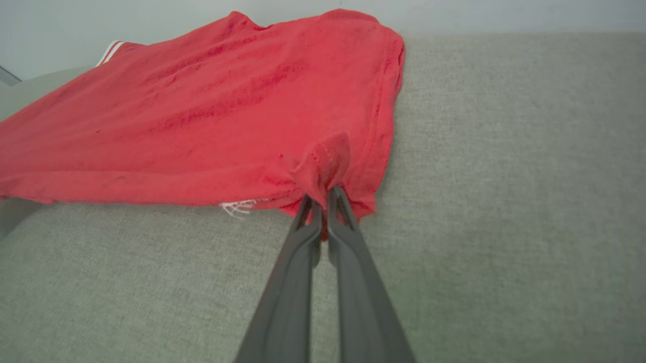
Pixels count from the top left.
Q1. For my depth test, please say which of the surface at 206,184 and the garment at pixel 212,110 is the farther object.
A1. the garment at pixel 212,110

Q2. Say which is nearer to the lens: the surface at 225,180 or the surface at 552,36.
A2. the surface at 225,180

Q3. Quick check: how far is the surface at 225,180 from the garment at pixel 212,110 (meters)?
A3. 0.083 meters

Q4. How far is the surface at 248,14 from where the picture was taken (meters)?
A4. 0.406 meters

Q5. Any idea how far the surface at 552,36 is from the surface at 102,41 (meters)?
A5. 0.763 meters

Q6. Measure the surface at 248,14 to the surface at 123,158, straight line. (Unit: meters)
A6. 0.332 meters

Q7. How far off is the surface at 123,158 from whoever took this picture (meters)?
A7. 0.197 meters

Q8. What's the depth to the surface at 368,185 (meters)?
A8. 0.151 meters

